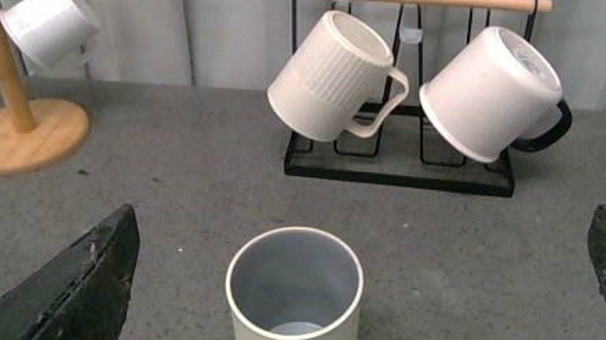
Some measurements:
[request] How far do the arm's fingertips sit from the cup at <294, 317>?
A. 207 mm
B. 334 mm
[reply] B
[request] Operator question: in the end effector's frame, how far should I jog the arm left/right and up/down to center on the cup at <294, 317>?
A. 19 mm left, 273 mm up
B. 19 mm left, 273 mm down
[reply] B
